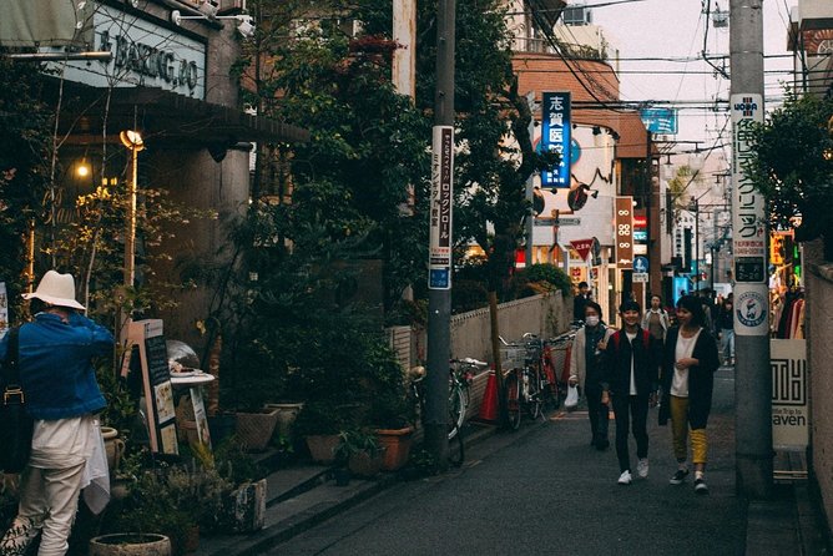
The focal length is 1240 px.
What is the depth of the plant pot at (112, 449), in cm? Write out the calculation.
Opposite edges: (108, 426), (116, 469)
Actual size ≈ 32.2 cm
Size in pixels = sqrt((116 - 108)^2 + (469 - 426)^2) = 44 px
Depth = focal length * actual size / size in pixels = 1240 * 32.2 / 44 = 907.5 cm
